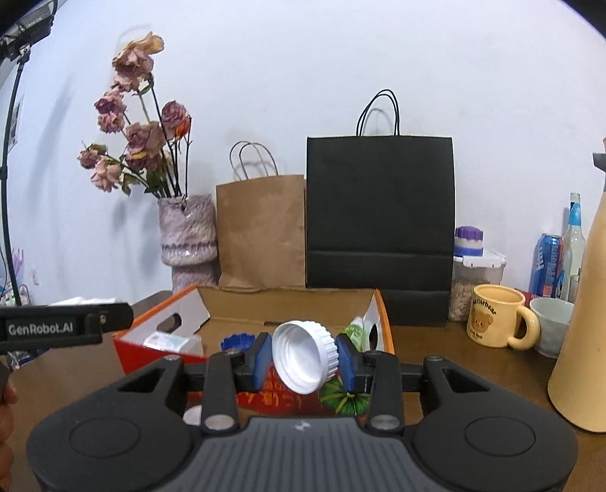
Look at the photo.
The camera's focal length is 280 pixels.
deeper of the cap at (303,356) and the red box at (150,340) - the red box
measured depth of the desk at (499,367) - 30.9 centimeters
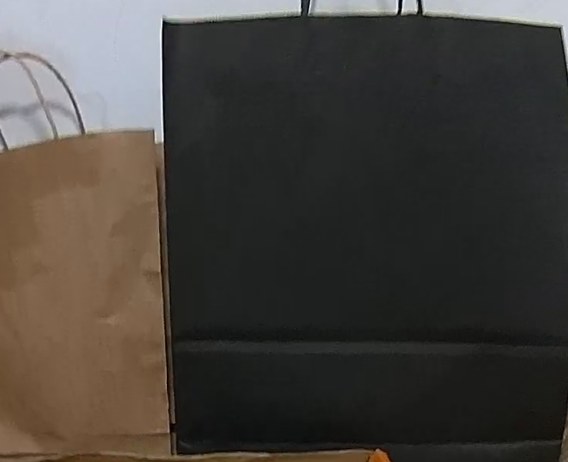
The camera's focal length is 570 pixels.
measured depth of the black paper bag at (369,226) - 32.9 centimeters
